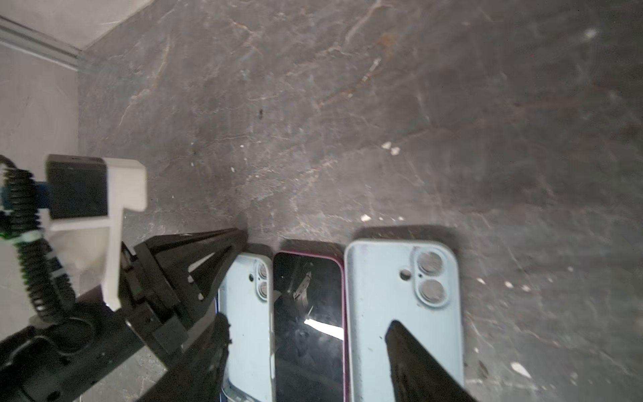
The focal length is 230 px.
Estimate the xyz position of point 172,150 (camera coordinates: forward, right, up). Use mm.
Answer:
(305, -182, 64)

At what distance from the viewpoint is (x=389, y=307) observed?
0.552 ft

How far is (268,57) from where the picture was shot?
0.222 meters

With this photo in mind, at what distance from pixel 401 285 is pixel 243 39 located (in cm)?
26.7

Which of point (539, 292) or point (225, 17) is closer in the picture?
point (539, 292)

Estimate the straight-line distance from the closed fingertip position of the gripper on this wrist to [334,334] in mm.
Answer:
114

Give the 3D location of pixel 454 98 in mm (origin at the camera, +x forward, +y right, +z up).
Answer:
(147, 96, 63)

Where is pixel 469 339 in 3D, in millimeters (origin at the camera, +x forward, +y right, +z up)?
(146, 105, -83)

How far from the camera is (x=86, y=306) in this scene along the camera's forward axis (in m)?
0.156

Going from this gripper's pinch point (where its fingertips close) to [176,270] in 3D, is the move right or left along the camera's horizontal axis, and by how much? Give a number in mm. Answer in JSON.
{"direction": "left", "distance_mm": 102}

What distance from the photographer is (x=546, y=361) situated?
0.128 metres

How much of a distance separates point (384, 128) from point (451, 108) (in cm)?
4.3

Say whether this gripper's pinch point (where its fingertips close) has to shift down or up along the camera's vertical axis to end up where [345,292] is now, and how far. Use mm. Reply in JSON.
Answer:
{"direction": "down", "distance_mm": 19}

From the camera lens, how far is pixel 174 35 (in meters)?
0.299

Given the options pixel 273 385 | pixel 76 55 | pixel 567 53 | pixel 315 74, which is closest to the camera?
pixel 567 53

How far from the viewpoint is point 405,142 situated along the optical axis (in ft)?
0.532

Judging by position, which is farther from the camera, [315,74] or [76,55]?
[76,55]

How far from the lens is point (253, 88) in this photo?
9.14 inches

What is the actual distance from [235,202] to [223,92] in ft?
0.383

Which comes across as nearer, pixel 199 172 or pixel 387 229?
pixel 387 229

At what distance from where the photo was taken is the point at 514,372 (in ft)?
0.442

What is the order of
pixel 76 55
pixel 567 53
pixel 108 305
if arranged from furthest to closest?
pixel 76 55, pixel 108 305, pixel 567 53

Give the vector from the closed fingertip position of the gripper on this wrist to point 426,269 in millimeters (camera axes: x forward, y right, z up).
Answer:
(63, 84, 6)

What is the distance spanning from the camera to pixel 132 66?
1.168ft

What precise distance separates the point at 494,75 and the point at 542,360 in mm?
159

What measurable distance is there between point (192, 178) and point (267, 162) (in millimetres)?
120

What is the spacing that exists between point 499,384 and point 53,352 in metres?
0.278
